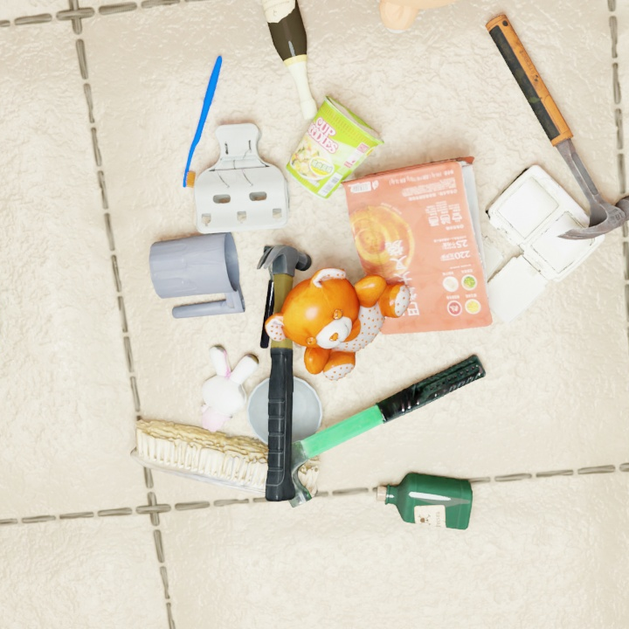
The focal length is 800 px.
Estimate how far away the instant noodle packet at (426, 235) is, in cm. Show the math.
Edge pixels: (409, 166), (429, 332)
Physical size parallel to the image plane ≈ 21.7 cm
Size in pixels = sqrt((429 - 409)^2 + (332 - 166)^2) = 167 px
Depth = focal length * physical size / size in pixels = 800 * 21.7 / 167 = 104.0 cm
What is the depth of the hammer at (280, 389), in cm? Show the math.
Edge pixels: (285, 245), (267, 501)
Physical size parallel to the image plane ≈ 33.3 cm
Size in pixels = sqrt((285 - 267)^2 + (501 - 245)^2) = 257 px
Depth = focal length * physical size / size in pixels = 800 * 33.3 / 257 = 103.7 cm
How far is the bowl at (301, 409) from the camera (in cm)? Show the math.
Edge pixels: (247, 409), (322, 409)
Physical size parallel to the image plane ≈ 10.6 cm
Size in pixels = 322 - 247 = 75 px
Depth = focal length * physical size / size in pixels = 800 * 10.6 / 75 = 113.1 cm
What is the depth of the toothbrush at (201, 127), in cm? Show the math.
Edge pixels: (218, 55), (185, 187)
Physical size parallel to the image plane ≈ 18.5 cm
Size in pixels = sqrt((218 - 185)^2 + (187 - 55)^2) = 136 px
Depth = focal length * physical size / size in pixels = 800 * 18.5 / 136 = 108.8 cm
